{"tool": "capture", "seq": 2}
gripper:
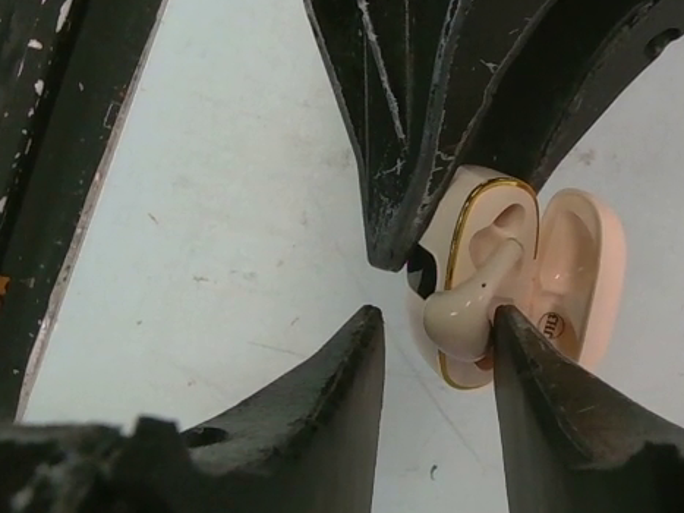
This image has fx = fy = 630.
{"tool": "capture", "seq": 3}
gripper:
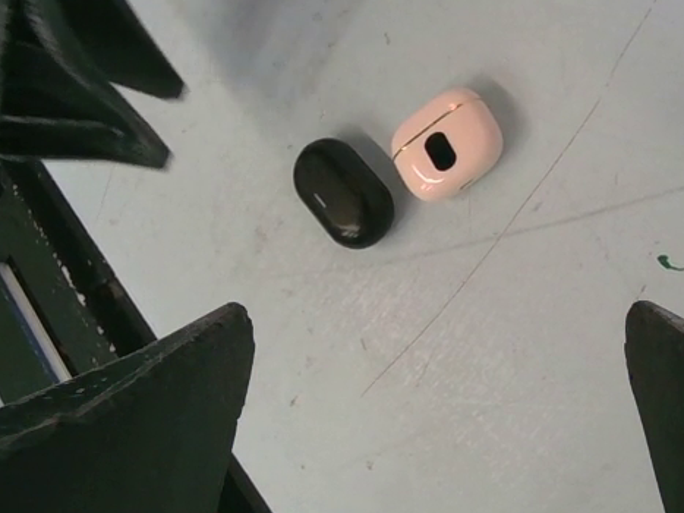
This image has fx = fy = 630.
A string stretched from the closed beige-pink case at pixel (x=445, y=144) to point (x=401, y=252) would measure 66 millimeters.
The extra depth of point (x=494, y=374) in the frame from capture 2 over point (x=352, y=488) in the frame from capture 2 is 37 millimeters.
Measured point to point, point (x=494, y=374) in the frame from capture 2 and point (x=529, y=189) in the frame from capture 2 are 43 millimeters apart.
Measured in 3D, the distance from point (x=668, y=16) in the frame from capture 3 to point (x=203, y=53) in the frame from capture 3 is 285 millimeters.
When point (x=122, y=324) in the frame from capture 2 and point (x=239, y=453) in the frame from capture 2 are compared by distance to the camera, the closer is point (x=239, y=453) in the frame from capture 2.
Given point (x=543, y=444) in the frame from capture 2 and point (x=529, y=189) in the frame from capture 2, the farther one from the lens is point (x=529, y=189) in the frame from capture 2.
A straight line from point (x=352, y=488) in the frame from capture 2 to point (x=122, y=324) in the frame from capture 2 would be 255 millimeters long.
